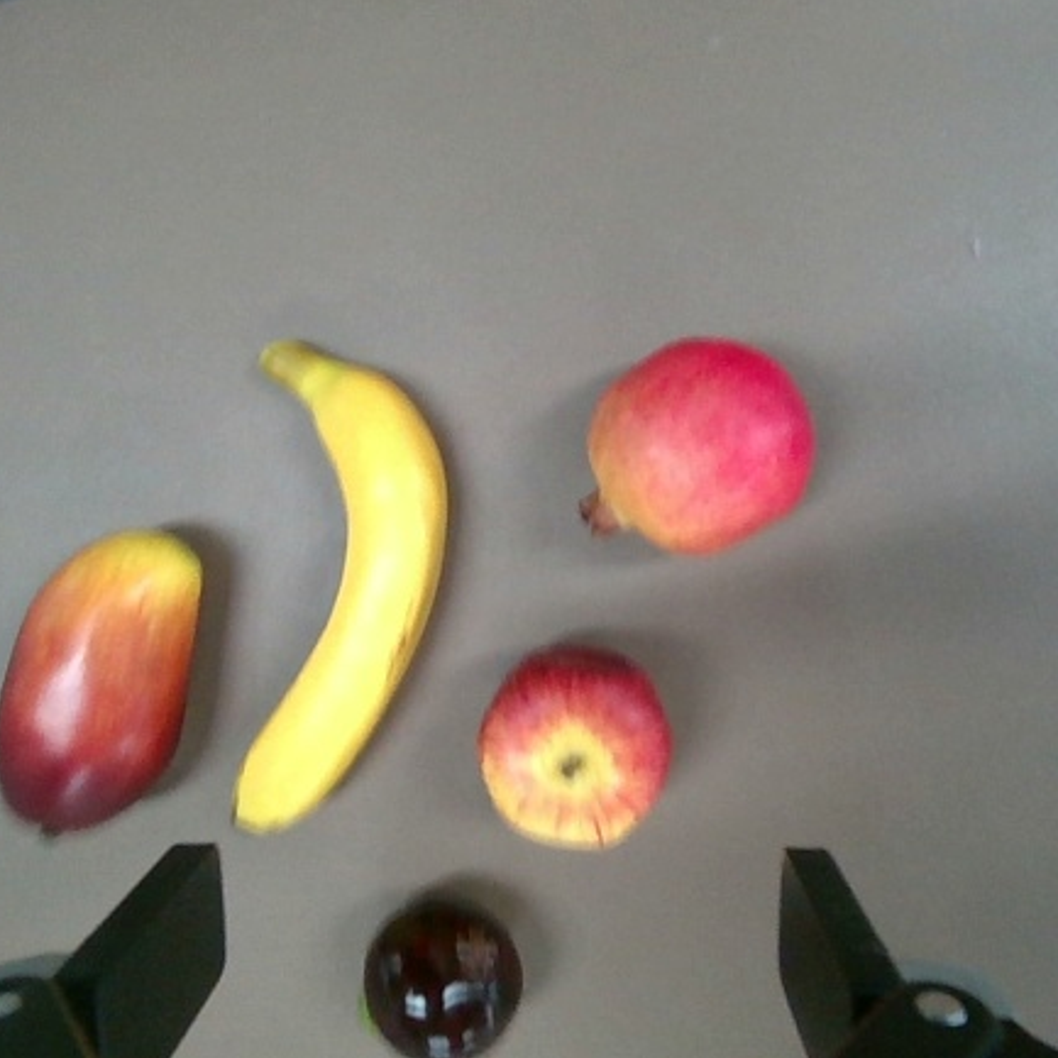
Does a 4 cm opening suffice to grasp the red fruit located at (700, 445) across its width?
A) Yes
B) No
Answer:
B)
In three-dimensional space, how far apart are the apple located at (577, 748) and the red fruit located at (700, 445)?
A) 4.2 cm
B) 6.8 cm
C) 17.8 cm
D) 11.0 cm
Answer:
D)
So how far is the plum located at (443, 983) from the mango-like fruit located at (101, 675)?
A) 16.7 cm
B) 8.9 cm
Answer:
A)
